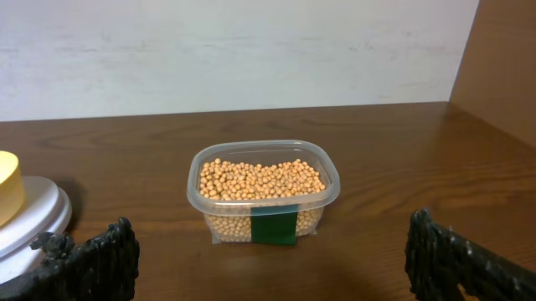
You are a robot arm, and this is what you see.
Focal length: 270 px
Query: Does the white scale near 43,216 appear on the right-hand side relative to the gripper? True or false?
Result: False.
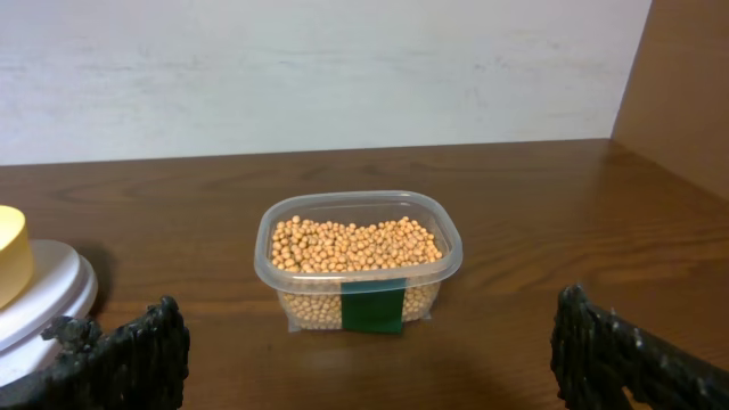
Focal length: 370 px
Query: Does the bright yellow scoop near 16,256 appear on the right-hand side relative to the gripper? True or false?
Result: False.
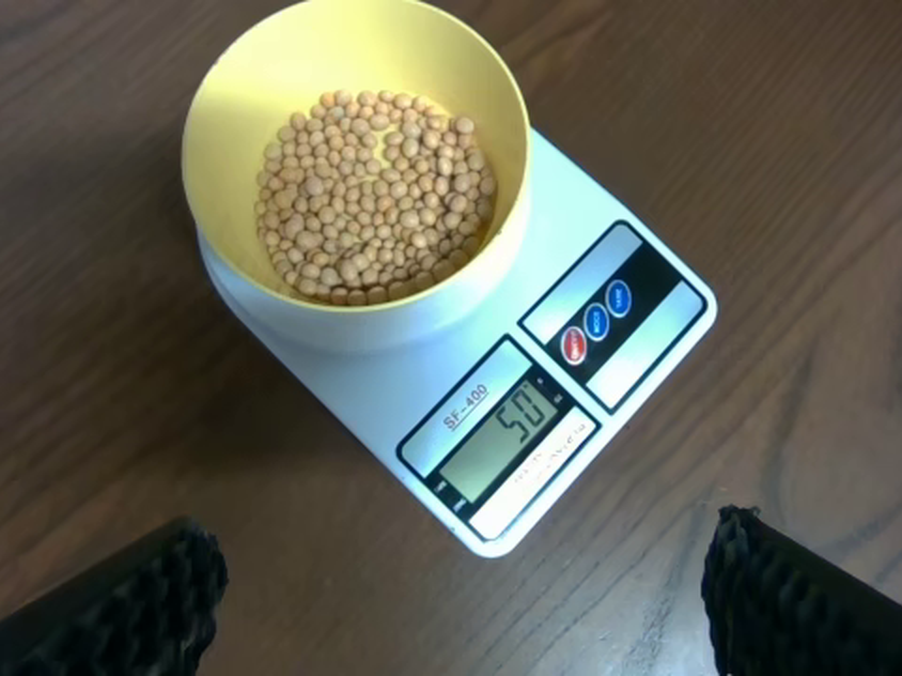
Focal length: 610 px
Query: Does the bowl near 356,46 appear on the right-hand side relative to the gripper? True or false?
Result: False.
